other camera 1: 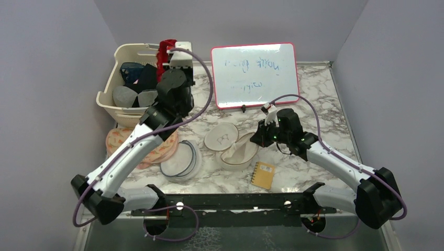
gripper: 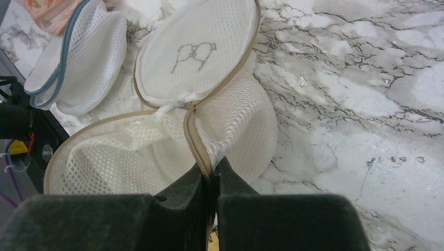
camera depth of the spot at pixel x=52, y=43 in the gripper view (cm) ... 36.0
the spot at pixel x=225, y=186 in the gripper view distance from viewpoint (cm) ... 8.5
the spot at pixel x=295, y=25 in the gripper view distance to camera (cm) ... 23.6
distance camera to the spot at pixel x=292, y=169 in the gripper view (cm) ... 23.1
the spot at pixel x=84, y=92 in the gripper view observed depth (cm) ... 30.2
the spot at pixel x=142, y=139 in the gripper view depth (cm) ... 20.4
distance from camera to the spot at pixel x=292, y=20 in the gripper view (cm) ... 23.7
